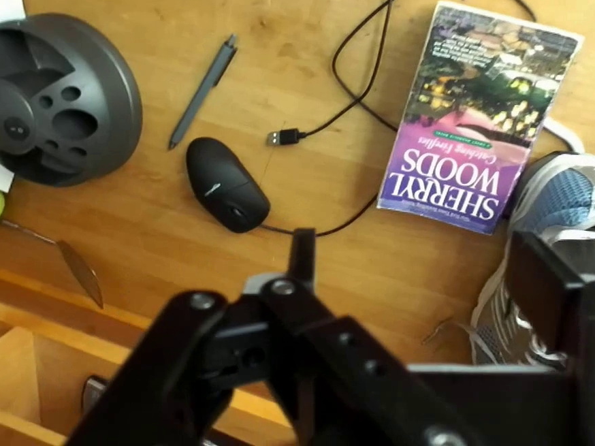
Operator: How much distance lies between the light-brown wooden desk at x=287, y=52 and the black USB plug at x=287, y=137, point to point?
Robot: 77 mm.
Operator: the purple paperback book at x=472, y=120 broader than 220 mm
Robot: No.
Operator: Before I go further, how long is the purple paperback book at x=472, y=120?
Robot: 170 mm.
